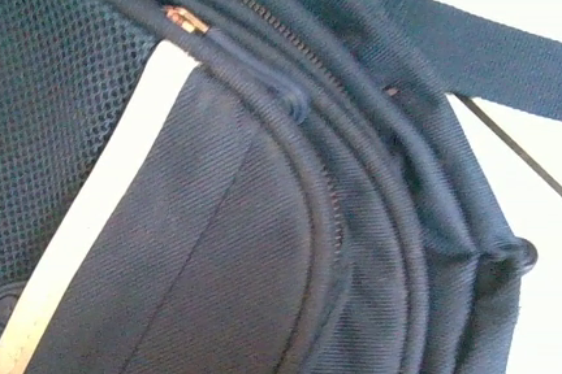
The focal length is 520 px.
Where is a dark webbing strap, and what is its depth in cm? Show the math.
Position in the image: (508, 62)
Edges: (485, 99), (508, 25)
Apparent size = √((508 - 485)² + (99 - 25)²) = 77 px
Physical size ≈ 2.4 cm
Depth = focal length × physical size / apparent size = 520 × 2.4 / 77 = 16.2 cm
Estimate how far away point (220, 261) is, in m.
0.118
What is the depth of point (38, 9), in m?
0.113
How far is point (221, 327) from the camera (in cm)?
12.0
